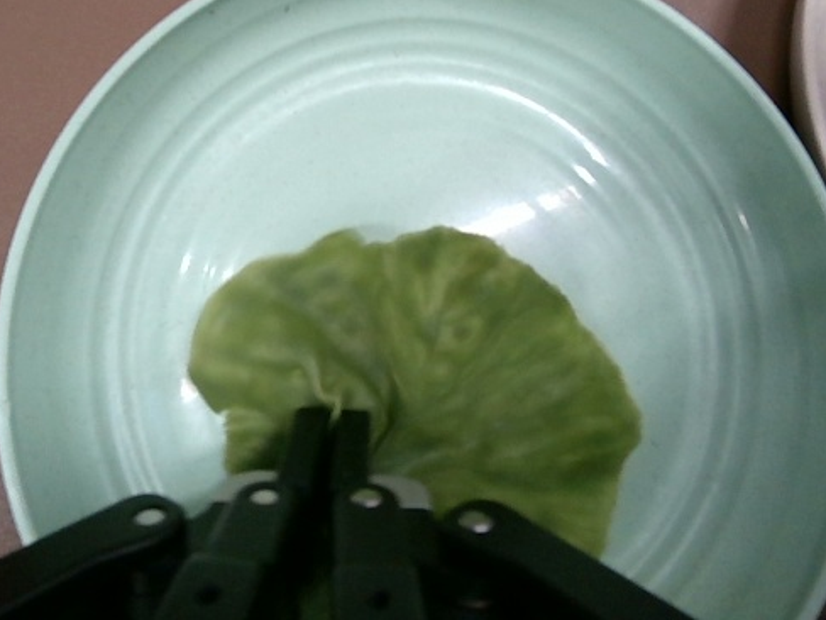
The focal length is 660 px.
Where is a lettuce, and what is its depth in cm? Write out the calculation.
Location: (496, 400)
Opposite edges: (201, 318), (638, 417)
Size in pixels = √((638 - 201)² + (417 - 318)²) = 448 px
Actual size ≈ 10.9 cm
Distance from the camera = focal length × actual size / size in pixels = 660 × 10.9 / 448 = 16.1 cm
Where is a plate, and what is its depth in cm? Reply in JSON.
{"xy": [388, 85], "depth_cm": 17.9}
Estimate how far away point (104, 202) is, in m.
0.156
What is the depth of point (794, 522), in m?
0.152
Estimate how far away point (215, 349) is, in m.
0.155
